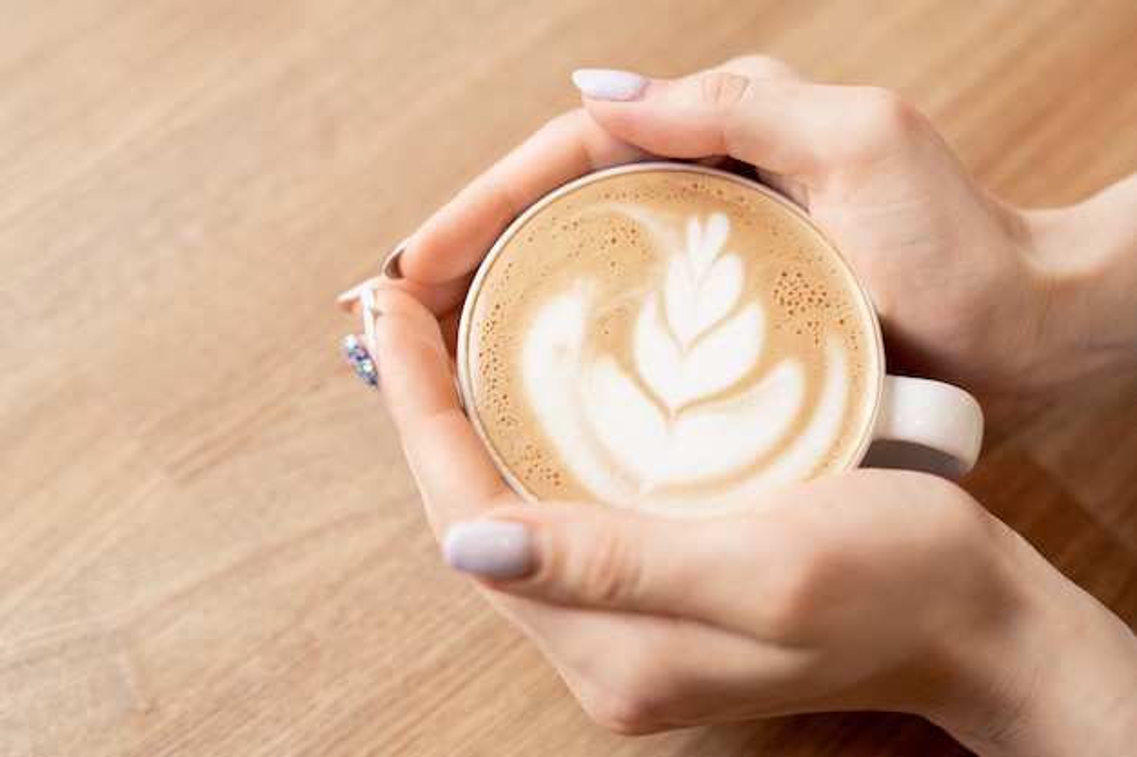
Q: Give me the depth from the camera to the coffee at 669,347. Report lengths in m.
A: The coffee at 669,347 sits 0.380 meters from the camera.
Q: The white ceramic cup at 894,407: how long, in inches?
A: The longest visible dimension of the white ceramic cup at 894,407 is 4.6 inches.
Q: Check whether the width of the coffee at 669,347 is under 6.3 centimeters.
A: Nope.
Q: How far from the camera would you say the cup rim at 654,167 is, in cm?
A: In camera coordinates, the cup rim at 654,167 has a depth of 39.9 centimeters.
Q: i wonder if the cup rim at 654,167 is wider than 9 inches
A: Nope.
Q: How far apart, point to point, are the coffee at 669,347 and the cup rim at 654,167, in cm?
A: The cup rim at 654,167 lies at a distance from the coffee at 669,347 of about 4.7 centimeters.
